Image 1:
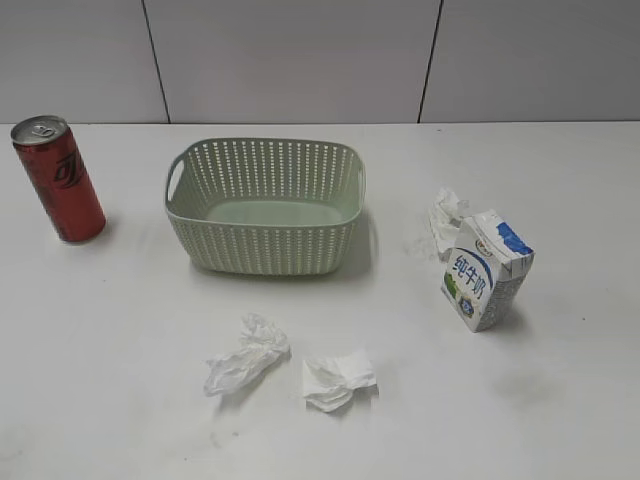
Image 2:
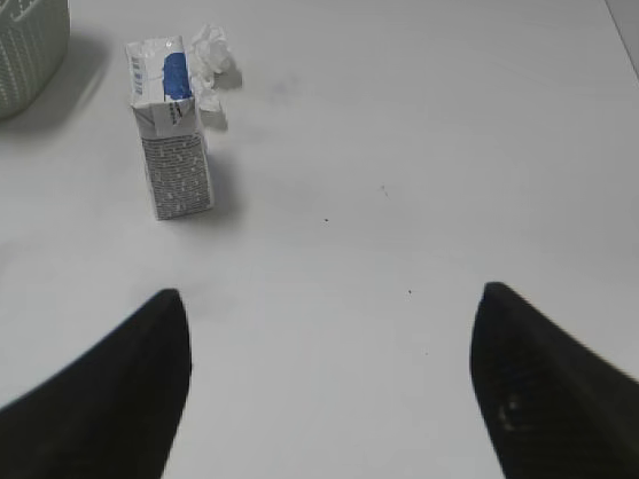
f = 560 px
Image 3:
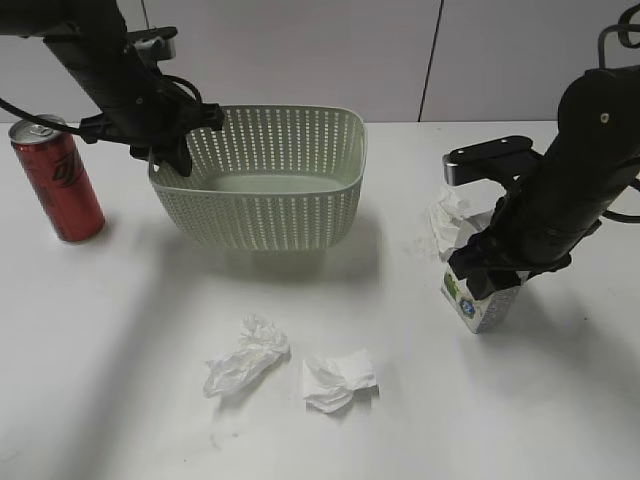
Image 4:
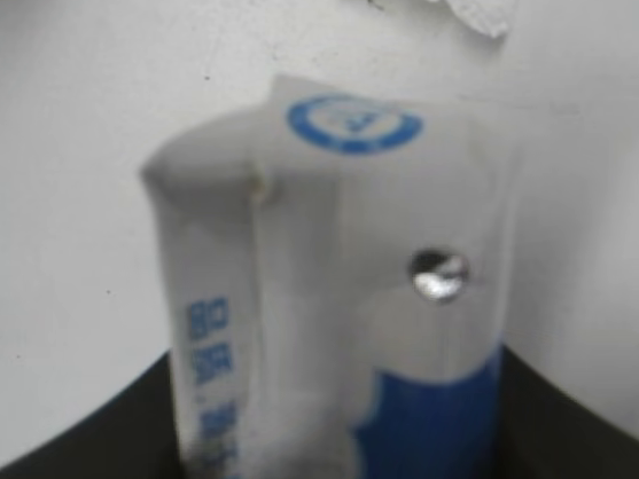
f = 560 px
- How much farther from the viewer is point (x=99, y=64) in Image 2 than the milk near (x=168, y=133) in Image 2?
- 14.5 cm farther.
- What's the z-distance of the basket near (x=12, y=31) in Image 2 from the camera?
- 37.7 cm from the camera.
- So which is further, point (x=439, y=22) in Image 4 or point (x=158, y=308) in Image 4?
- I think point (x=158, y=308) in Image 4.
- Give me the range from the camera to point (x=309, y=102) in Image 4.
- Point (x=309, y=102) in Image 4 sits about 12.4 cm away.
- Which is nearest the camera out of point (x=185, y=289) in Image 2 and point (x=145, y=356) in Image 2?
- I'd say point (x=145, y=356) in Image 2.
